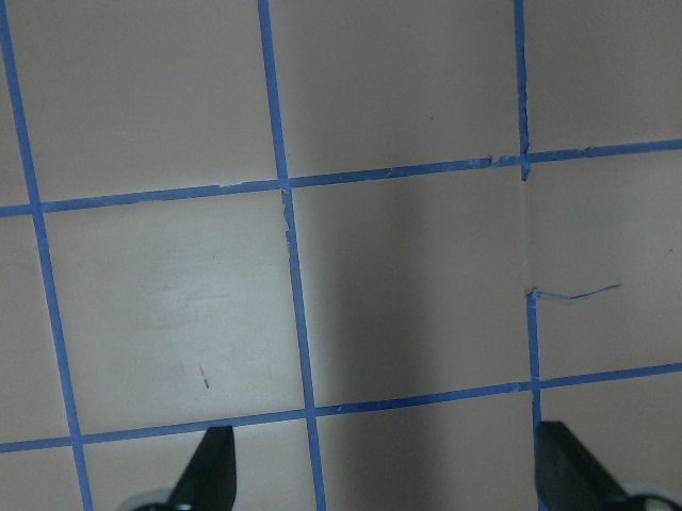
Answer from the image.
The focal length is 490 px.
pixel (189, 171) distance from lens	18.9 in
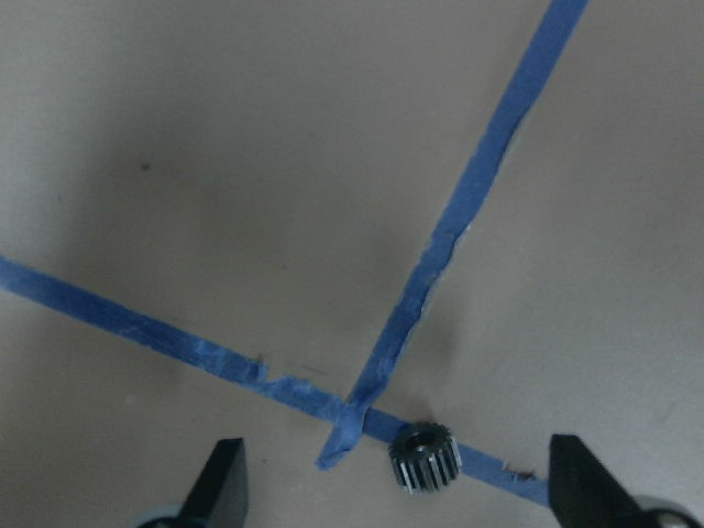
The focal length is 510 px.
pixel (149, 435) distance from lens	6.8 in
